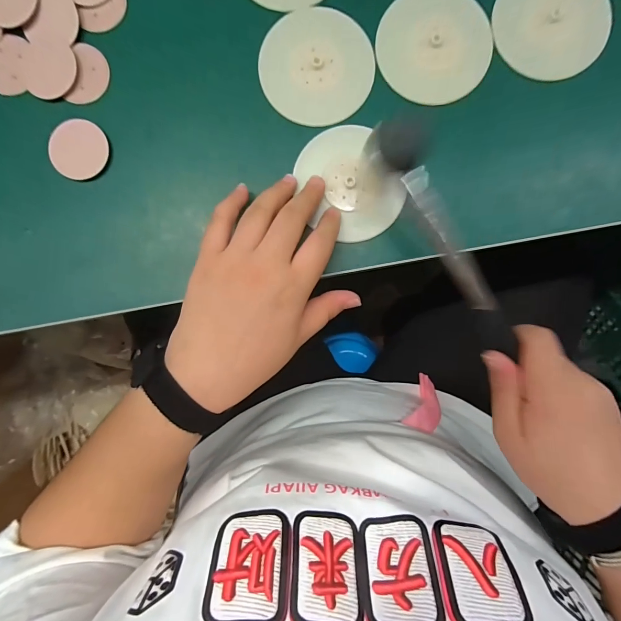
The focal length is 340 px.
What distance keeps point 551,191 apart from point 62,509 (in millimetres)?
441

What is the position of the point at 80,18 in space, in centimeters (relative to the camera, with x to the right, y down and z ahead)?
(-17.0, -21.6, 25.8)

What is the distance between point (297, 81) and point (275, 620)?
337 mm

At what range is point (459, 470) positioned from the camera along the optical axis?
265mm

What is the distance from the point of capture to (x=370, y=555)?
198 mm

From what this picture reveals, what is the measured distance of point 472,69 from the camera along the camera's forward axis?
261 millimetres

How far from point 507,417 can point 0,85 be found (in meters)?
0.446

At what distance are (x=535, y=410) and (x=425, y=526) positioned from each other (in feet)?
0.347

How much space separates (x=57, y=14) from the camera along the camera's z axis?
25.4cm

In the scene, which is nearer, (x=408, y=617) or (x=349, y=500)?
(x=408, y=617)

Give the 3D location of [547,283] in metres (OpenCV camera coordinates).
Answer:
(0.324, -0.037, 0.466)

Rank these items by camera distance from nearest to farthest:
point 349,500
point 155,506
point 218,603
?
point 218,603
point 349,500
point 155,506

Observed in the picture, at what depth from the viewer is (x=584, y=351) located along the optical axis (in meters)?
0.702

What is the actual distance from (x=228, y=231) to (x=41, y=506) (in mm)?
252

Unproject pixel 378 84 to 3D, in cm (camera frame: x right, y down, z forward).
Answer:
(5.2, -17.3, 26.4)

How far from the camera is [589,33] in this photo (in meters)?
0.256

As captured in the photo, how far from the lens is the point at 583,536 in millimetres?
231

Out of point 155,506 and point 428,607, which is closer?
point 428,607

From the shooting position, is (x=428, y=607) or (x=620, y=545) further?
(x=620, y=545)

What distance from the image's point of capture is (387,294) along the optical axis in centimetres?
73.4

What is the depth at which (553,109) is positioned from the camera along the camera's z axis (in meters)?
0.264

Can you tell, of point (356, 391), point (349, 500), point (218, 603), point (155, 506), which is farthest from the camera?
point (356, 391)

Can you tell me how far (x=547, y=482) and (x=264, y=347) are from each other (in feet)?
0.701
